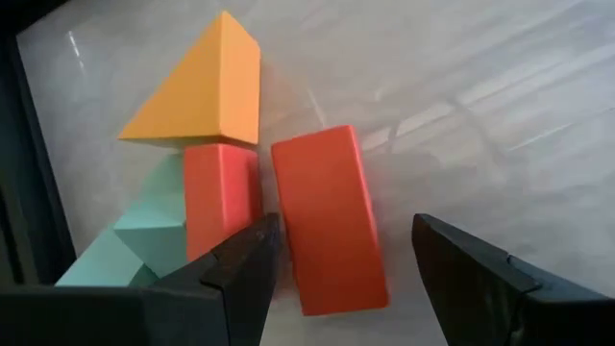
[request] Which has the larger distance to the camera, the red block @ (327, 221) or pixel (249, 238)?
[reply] the red block @ (327, 221)
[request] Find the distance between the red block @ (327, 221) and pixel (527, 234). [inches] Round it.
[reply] 3 inches
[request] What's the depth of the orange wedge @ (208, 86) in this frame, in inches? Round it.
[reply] 4 inches
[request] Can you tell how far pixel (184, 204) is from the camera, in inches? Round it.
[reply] 4 inches
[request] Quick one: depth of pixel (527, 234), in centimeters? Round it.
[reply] 11 centimeters
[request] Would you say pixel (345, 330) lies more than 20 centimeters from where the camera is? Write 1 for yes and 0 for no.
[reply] 0
